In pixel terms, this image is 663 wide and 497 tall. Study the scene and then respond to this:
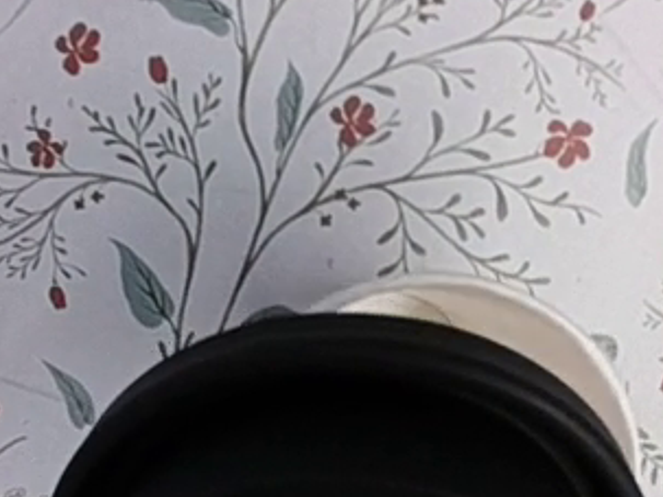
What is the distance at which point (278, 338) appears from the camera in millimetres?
85

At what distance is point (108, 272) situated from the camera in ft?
0.79

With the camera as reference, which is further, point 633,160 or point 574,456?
point 633,160

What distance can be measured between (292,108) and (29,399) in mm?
134

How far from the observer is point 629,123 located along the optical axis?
9.72 inches

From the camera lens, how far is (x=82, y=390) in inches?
9.56

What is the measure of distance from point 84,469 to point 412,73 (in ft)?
0.61

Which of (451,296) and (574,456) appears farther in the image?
(451,296)

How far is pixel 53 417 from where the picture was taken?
0.24 m

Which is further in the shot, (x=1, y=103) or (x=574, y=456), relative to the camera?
(x=1, y=103)

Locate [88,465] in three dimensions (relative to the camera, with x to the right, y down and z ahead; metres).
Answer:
(-0.031, 0.027, 0.087)

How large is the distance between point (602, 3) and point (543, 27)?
1.00 inches

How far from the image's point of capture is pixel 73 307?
0.24m

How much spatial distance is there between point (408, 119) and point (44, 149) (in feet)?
0.40

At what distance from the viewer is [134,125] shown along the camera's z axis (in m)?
0.24

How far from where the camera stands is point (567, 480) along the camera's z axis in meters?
0.09

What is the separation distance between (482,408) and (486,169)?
17.1cm

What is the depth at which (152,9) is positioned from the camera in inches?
9.36

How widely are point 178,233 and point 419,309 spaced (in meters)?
0.08

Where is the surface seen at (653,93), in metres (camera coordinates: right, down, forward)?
(0.114, -0.057, 0.247)

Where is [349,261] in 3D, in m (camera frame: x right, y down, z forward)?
(0.006, 0.004, 0.245)
